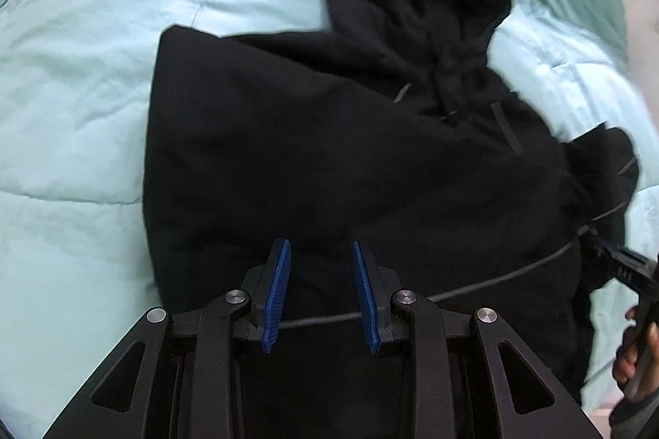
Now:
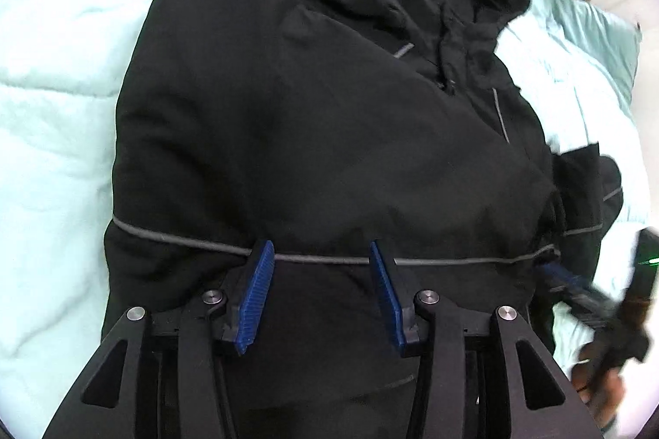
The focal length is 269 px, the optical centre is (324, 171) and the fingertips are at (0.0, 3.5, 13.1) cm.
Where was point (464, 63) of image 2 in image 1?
[460, 86]
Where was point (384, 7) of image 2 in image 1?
[373, 58]
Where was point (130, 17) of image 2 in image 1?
[134, 120]
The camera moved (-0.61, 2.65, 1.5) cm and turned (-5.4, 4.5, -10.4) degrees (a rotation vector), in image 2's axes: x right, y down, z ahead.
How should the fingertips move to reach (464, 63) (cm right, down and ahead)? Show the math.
In image 1: (460, 86)
Lens distortion: too large to triangulate
Depth: about 24.1 cm
Right of the camera: about 14.9 cm
Down from the camera: about -11.6 cm
From the fingertips = (right, down, depth) - fingertips = (14.9, -11.6, 24.1) - (0.0, 3.5, 13.1) = (14.9, -15.1, 11.0) cm
Between the fingers? no
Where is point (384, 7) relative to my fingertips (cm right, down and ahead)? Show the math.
In image 1: (373, 58)
Lens distortion: too large to triangulate
Depth: about 19.5 cm
Right of the camera: about 5.2 cm
Down from the camera: about -14.1 cm
From the fingertips = (right, down, depth) - fingertips = (5.2, -14.1, 19.5) - (0.0, 3.5, 13.1) = (5.2, -17.6, 6.4) cm
Between the fingers? no
